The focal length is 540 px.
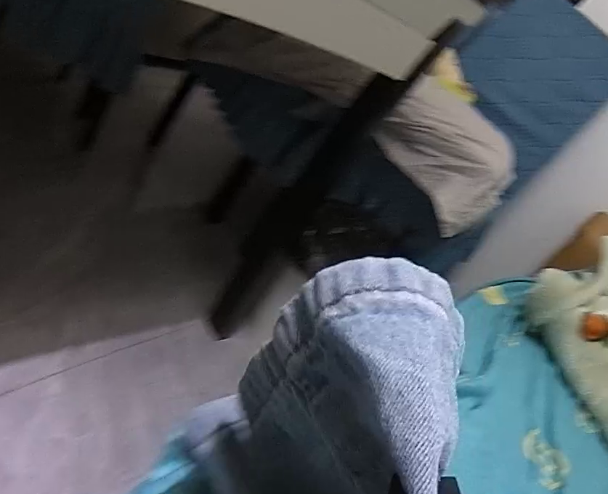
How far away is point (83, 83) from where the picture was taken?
4.548ft

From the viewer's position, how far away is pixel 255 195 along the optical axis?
132.0cm

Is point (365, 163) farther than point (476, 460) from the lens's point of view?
Yes

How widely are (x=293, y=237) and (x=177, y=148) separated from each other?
660 mm

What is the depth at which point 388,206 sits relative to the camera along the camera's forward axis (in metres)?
1.006

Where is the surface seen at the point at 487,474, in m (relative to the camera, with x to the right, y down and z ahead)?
(0.161, 0.202, 0.432)

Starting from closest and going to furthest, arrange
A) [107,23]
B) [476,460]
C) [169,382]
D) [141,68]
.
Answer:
1. [476,460]
2. [169,382]
3. [107,23]
4. [141,68]

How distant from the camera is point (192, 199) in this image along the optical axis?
1250mm

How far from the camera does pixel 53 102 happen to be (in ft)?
4.095

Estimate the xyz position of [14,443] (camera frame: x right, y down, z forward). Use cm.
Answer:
(-39.2, 22.5, 60.4)

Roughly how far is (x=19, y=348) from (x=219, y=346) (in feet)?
1.184

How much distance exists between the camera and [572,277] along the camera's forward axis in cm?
69.2

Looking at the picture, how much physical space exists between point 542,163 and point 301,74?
1.928 feet

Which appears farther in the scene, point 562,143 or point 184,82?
point 184,82

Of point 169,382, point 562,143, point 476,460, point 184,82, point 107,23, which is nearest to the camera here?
point 476,460

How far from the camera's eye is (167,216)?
115.7 centimetres

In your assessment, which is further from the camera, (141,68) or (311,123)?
(141,68)

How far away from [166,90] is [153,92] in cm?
5.9

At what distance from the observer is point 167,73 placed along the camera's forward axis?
5.479 feet

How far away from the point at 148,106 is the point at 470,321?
115.3cm

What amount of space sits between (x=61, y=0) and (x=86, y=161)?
0.383 meters

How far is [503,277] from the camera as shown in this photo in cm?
129.7

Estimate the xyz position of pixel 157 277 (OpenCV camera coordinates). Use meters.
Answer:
(-0.277, 0.047, 0.997)
